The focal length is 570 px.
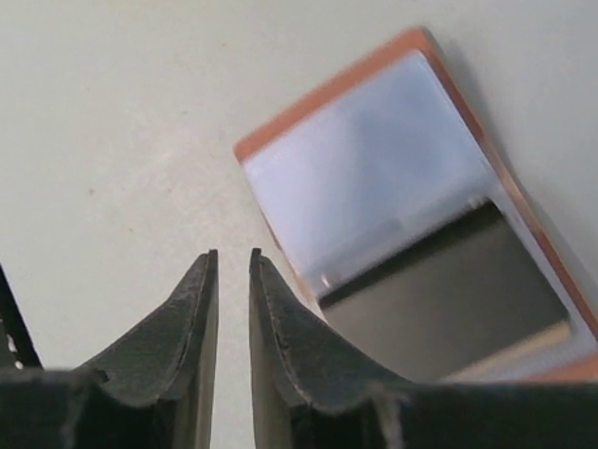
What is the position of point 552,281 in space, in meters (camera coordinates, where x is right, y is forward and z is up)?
(0.094, 0.223, -0.021)

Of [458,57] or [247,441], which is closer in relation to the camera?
[458,57]

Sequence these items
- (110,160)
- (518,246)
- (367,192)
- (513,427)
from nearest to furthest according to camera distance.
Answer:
(513,427) → (518,246) → (367,192) → (110,160)

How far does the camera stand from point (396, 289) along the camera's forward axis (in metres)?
0.241

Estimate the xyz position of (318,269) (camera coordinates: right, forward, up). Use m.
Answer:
(0.008, 0.257, -0.020)

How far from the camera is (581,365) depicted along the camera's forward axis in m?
0.226

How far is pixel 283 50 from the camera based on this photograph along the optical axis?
277 millimetres

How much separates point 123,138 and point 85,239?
0.209 ft

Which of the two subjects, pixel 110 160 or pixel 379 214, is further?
pixel 110 160

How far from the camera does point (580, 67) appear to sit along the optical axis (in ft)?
0.764

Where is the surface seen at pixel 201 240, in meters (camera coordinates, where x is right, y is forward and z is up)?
(-0.052, 0.293, -0.008)

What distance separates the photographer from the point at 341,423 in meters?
0.043

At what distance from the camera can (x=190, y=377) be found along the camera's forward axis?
75 millimetres

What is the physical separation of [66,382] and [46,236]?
1.080ft

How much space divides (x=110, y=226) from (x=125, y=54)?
99 mm

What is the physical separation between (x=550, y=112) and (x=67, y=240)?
10.25 inches

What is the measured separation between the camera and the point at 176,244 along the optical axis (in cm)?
29.9

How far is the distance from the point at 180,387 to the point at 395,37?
22.4 centimetres

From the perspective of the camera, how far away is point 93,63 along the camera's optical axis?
31.9 cm

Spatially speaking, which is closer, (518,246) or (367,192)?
(518,246)

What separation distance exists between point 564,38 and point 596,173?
0.055 meters

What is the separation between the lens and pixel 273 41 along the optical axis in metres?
0.279

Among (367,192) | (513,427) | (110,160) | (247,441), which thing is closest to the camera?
(513,427)
